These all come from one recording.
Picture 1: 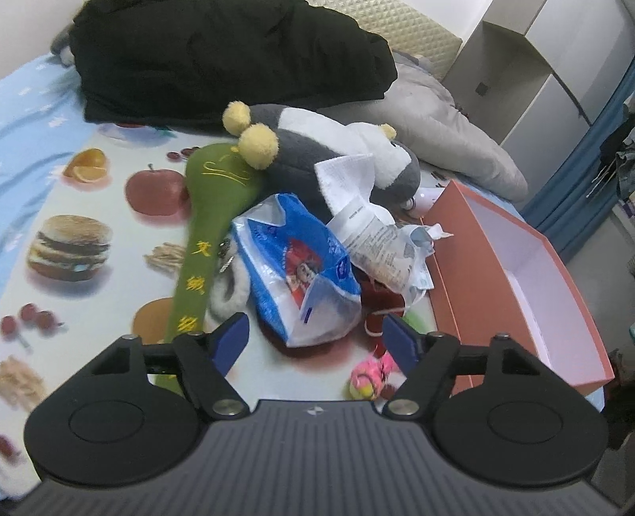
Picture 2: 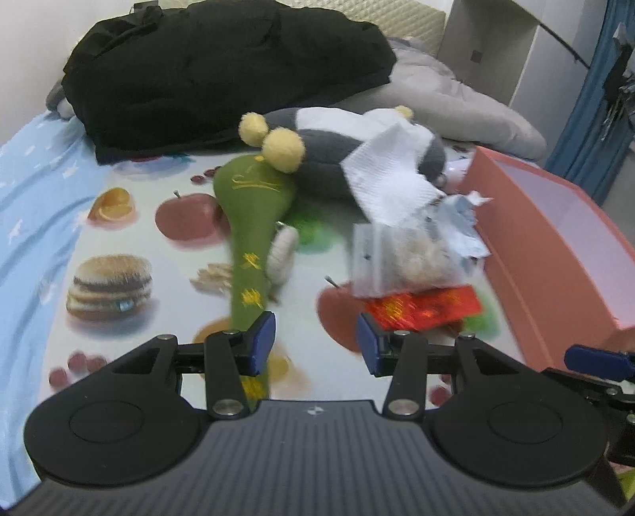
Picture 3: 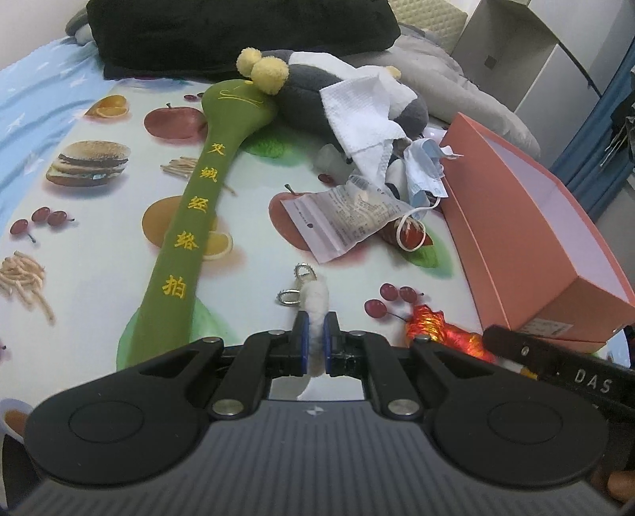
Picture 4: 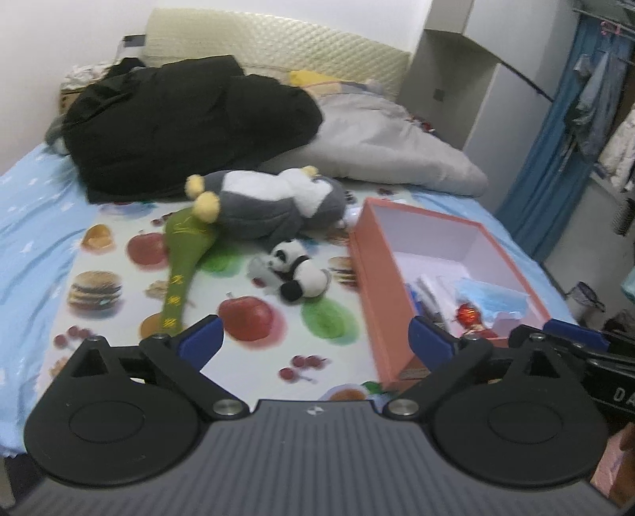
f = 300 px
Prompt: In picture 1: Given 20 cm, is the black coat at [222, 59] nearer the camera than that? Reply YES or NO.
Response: NO

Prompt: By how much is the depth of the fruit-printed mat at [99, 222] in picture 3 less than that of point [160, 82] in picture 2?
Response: 15 cm

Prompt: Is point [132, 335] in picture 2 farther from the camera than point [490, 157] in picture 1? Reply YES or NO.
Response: NO

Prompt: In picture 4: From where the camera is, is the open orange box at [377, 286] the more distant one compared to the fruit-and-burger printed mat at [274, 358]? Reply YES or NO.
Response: YES

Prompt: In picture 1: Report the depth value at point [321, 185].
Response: 32 cm

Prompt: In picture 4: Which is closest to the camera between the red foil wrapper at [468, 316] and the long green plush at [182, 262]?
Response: the long green plush

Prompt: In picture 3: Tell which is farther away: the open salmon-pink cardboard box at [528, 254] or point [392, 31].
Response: point [392, 31]

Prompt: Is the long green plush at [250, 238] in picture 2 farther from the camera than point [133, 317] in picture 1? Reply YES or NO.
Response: YES

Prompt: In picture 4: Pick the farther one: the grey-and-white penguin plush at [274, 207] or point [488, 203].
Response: point [488, 203]

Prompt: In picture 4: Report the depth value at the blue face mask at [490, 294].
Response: 54 cm

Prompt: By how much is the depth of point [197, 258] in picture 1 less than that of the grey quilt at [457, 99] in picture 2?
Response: 38 cm

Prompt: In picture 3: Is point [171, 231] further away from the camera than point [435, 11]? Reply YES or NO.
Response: NO

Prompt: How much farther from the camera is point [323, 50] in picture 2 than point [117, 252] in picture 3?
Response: 24 cm

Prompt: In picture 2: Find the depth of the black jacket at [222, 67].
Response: 39 cm

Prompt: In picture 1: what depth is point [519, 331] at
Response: 24 cm

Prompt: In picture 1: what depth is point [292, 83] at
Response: 44 cm

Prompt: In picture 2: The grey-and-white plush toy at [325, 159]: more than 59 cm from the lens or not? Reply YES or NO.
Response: NO

